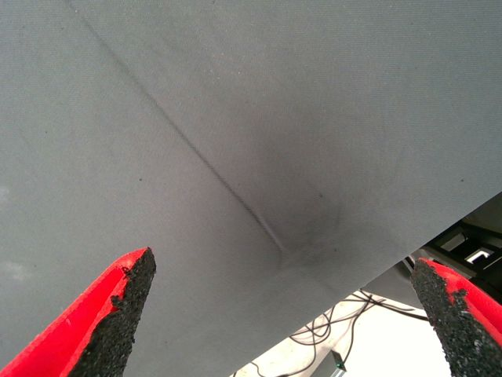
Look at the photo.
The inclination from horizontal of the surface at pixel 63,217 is 0°.
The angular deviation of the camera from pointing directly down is 14°.
